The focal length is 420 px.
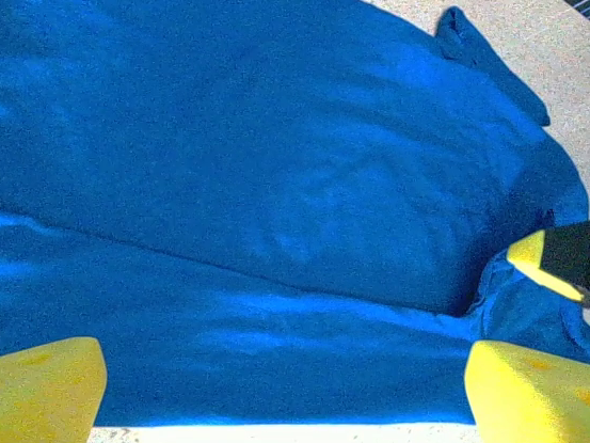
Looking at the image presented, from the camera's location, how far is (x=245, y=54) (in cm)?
31.8

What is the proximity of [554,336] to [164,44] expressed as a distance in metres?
0.48

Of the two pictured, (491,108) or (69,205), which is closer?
(69,205)

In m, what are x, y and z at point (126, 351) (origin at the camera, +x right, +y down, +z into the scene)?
(-0.103, 0.079, 0.251)

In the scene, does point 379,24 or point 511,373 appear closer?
point 511,373

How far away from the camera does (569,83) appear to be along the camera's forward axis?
1.852ft

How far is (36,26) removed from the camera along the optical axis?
0.25m

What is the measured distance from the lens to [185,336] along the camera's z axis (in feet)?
0.89

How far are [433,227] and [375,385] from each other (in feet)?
0.50

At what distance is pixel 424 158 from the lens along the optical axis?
402 millimetres

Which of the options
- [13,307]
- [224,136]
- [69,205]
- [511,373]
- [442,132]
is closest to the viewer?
[511,373]

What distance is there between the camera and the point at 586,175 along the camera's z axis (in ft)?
1.83

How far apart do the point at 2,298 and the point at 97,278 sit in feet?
0.16

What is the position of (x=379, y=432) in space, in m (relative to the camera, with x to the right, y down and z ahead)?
(0.068, 0.171, 0.342)

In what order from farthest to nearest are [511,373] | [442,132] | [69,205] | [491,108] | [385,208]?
[491,108] > [442,132] > [385,208] > [69,205] > [511,373]

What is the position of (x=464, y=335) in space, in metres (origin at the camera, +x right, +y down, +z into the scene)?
(0.157, 0.106, 0.394)

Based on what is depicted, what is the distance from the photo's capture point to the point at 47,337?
0.23 metres

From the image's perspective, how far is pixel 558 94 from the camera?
1.794 ft

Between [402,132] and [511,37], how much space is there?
0.812ft

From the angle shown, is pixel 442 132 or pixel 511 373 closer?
pixel 511 373

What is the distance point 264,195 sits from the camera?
0.31 m

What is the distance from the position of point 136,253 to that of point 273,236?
0.327ft

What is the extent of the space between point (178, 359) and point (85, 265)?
83 mm
